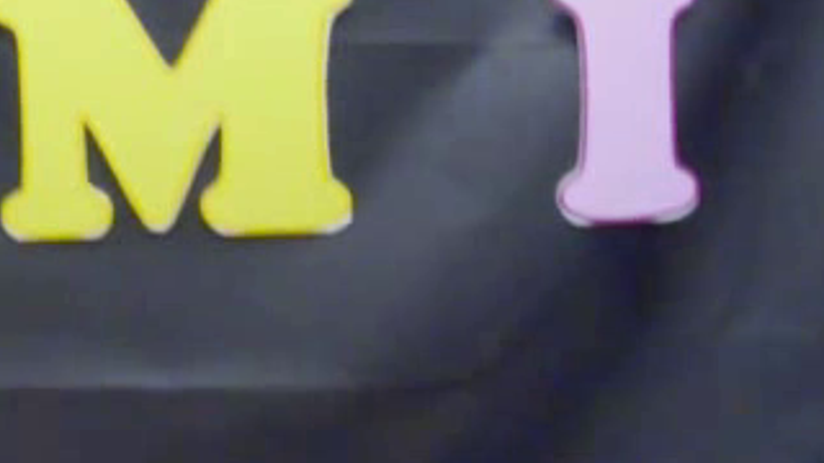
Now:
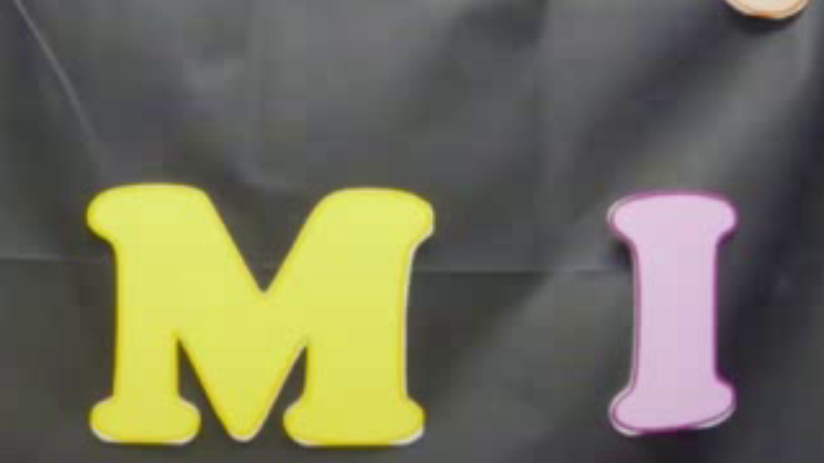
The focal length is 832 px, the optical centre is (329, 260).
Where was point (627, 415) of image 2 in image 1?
[576, 202]
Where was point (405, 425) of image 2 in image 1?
[331, 210]
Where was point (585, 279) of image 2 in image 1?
[525, 51]
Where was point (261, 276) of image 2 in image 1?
[168, 51]
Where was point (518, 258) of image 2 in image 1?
[450, 29]
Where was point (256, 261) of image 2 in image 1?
[161, 35]
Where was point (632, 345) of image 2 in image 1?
[579, 125]
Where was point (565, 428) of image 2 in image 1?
[507, 213]
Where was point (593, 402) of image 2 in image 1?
[538, 185]
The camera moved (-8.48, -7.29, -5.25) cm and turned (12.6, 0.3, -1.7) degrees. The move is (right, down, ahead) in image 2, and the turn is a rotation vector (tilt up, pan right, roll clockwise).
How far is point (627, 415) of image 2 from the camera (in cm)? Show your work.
Match in image 1: (576, 202)
Lens distortion: too large to triangulate
Depth by eye ≈ 87.2 cm
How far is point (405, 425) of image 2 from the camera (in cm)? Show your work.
Match in image 1: (331, 210)
Lens distortion: too large to triangulate
Depth by eye ≈ 84.1 cm
